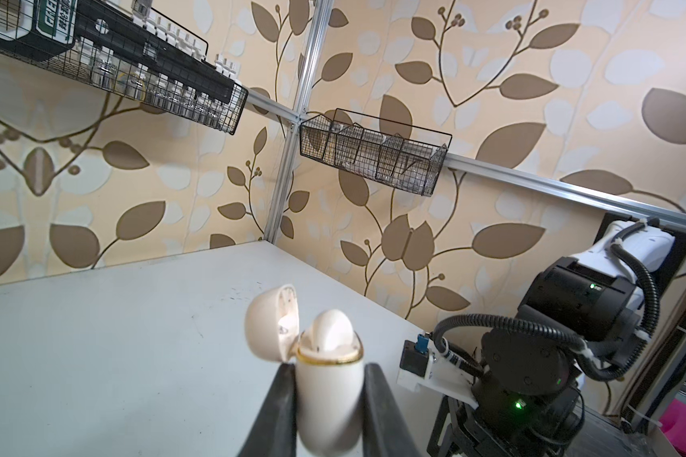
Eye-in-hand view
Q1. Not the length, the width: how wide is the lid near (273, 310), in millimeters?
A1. 19 millimeters

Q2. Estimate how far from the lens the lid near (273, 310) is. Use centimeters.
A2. 9.1 centimeters

